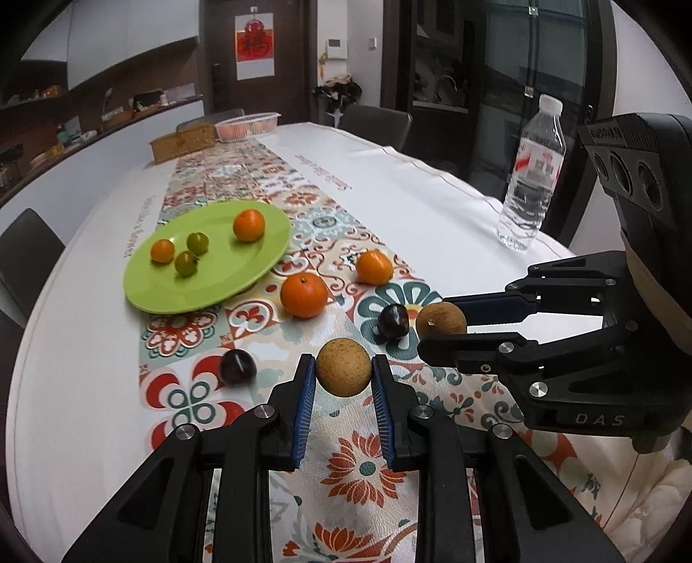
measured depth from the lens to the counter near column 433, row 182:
48 cm.
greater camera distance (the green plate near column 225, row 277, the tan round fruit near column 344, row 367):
The green plate.
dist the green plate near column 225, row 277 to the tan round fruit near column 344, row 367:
20 cm.
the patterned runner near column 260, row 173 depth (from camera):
50 cm.
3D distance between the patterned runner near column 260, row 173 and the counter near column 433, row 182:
36 cm.
